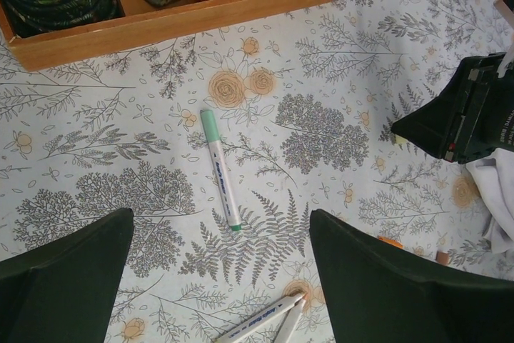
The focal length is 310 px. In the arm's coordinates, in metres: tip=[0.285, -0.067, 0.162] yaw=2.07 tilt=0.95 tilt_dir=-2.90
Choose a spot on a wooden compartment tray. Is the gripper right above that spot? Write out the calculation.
Wooden compartment tray: at (150, 25)
Where the gripper would land: (170, 200)
Gap right in the image ~ -0.025 m
Gap up in the image ~ 0.149 m
Image right, in the arm's axes = (cos(yaw), sin(yaw)) = (cos(2.07), sin(2.07)) = (-0.479, 0.878)
Image up, in the arm's axes = (-sin(yaw), cos(yaw)) = (-0.878, -0.479)
Move = gap right * image right + gap up * image up = -0.025 * (-0.479, 0.878) + 0.149 * (-0.878, -0.479) = (-0.119, -0.093) m
Goal = tip + move = (0.285, -0.067) + (-0.119, -0.093) = (0.166, -0.160) m
Length of the move = sqrt((-0.119)**2 + (-0.093)**2) = 0.151 m
Lined up (within 0.02 m)? 0.151 >= 0.02, so no
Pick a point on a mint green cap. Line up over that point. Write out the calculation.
Mint green cap: at (208, 123)
Where the gripper would land: (170, 200)
Gap right in the image ~ 0.036 m
Gap up in the image ~ 0.076 m
Image right, in the arm's axes = (cos(yaw), sin(yaw)) = (cos(2.07), sin(2.07)) = (-0.479, 0.878)
Image up, in the arm's axes = (-sin(yaw), cos(yaw)) = (-0.878, -0.479)
Move = gap right * image right + gap up * image up = 0.036 * (-0.479, 0.878) + 0.076 * (-0.878, -0.479) = (-0.084, -0.005) m
Goal = tip + move = (0.285, -0.067) + (-0.084, -0.005) = (0.201, -0.072) m
Length of the move = sqrt((-0.084)**2 + (-0.005)**2) = 0.084 m
Lined up before the move (within 0.02 m)? 0.084 >= 0.02, so no
